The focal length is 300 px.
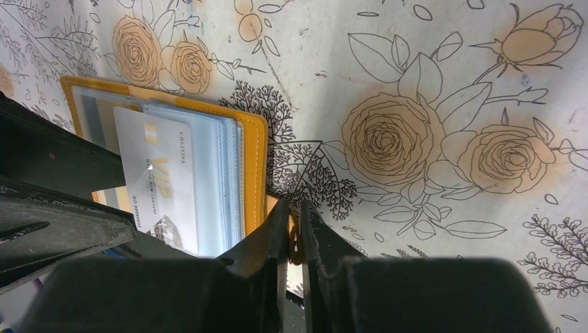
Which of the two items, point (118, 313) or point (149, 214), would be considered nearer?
point (118, 313)

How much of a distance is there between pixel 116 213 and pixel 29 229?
0.03 meters

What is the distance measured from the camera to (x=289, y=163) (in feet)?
0.48

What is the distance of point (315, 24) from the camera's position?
119 mm

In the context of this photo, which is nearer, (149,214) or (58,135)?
(58,135)

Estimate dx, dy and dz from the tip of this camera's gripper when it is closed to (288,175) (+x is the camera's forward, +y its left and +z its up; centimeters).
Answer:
(0.1, 0.3, 1.5)

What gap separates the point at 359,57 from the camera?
4.56 inches

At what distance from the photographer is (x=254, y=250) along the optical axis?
0.09 metres

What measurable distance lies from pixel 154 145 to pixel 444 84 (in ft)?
0.48

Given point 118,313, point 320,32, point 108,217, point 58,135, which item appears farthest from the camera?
point 58,135

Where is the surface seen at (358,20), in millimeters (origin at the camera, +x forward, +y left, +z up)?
(111, -23, 56)

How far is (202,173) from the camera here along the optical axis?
0.16 m

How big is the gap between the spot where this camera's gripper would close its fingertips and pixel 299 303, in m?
0.07

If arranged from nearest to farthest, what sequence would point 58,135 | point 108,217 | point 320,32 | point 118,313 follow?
point 118,313 < point 320,32 < point 108,217 < point 58,135

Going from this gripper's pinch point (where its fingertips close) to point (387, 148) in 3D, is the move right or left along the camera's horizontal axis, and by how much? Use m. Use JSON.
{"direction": "right", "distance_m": 0.038}

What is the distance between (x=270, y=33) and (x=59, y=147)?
0.14 m

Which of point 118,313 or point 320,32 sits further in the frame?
point 320,32

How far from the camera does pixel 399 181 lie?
0.13 metres

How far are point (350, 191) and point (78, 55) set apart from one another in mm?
195

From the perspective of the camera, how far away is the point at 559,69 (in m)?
0.09

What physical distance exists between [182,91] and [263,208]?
7.8 centimetres

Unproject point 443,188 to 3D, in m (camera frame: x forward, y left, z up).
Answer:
(0.119, -0.058, -0.007)

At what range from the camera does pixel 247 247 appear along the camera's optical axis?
8.7 centimetres

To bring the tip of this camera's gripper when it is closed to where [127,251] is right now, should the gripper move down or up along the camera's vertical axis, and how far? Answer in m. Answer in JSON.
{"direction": "down", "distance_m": 0.052}

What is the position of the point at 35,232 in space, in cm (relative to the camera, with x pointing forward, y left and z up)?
(13.3, 11.7, -2.8)

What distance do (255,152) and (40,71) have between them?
0.643 ft

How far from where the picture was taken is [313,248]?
0.09m
